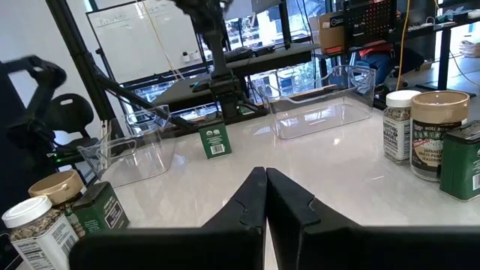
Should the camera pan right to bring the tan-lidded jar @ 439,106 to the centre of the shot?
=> yes
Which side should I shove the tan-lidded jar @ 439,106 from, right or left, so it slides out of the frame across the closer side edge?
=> left
